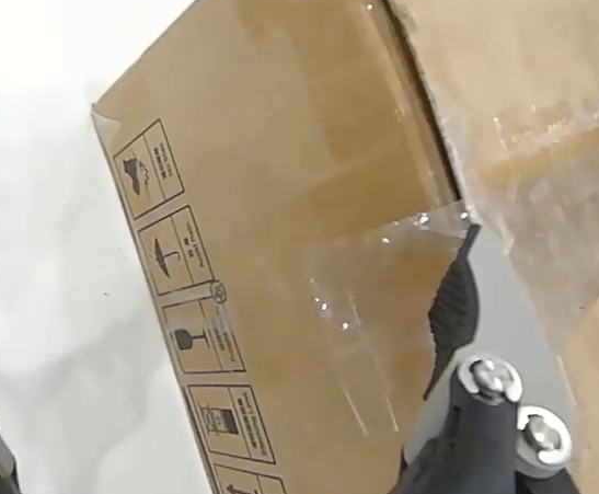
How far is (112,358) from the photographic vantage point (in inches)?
8.98

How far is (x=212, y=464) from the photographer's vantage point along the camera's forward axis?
0.250 metres

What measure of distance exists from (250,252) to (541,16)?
6.47 inches

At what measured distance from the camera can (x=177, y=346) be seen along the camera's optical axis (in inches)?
9.55

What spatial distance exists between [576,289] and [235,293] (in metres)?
0.120

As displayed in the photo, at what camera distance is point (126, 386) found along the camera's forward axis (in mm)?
231

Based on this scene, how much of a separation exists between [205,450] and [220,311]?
7.9cm

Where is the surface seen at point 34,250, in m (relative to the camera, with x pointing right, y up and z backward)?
(-0.113, -0.002, -0.211)

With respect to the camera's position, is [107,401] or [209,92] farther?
[107,401]

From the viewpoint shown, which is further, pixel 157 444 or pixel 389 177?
pixel 157 444

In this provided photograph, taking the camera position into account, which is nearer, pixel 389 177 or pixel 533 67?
pixel 389 177

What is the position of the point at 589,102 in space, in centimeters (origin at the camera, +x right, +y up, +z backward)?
(13.1, 6.6, -25.7)

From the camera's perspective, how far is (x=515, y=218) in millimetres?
176

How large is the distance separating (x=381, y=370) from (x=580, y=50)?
0.198m

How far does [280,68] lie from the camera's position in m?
0.163

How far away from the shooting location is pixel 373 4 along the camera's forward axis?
14.3 centimetres

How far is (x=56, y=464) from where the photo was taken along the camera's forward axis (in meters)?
0.200
